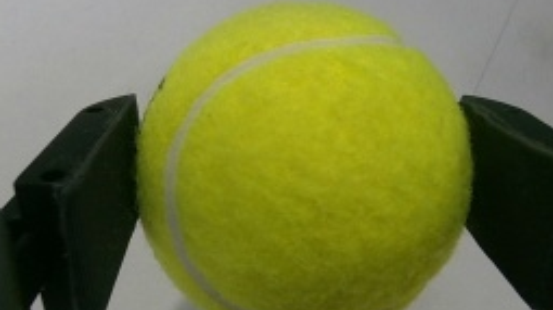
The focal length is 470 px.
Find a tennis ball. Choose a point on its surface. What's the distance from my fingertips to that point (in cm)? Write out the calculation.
Where the fingertips would meet: at (287, 148), depth ≈ 10.8 cm
Tennis ball: at (302, 172), depth ≈ 7.9 cm
Ahead = object depth − fingertip depth = 7.9 − 10.8 = -2.9 cm
Right of the fingertips ≈ 0.1 cm
Down from the fingertips ≈ 0.5 cm
Straight-line distance = √(ahead² + right² + down²) = √((-2.9)² + 0.1² + 0.5²) = 2.9 cm
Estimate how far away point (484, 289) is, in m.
0.180
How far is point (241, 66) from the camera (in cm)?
8.3
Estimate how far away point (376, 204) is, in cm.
8.1
